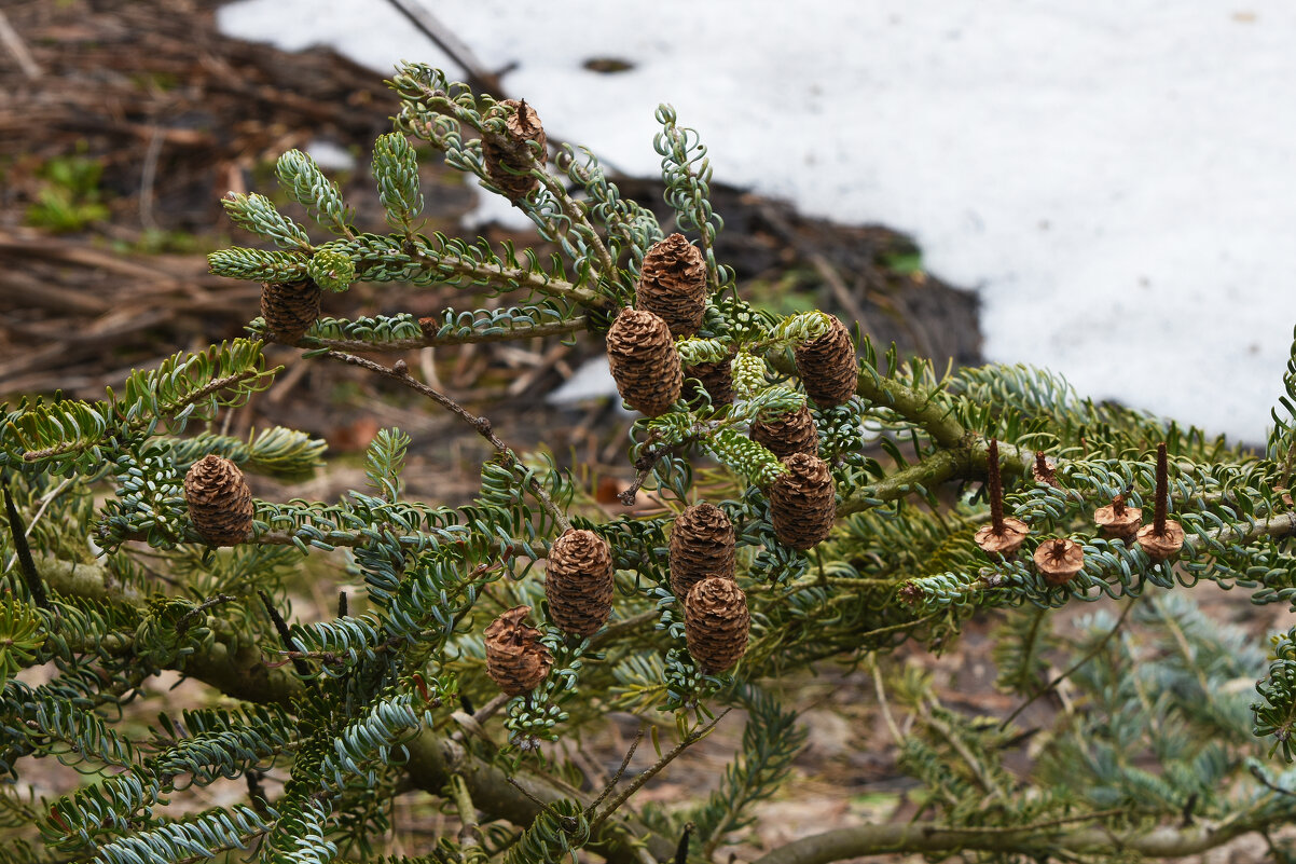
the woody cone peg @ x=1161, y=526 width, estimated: 20 millimetres
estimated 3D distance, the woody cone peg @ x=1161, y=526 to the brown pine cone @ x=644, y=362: 254 millimetres
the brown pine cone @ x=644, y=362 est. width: 30 millimetres
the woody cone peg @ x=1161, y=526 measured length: 56 millimetres
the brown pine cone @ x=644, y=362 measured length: 49 millimetres
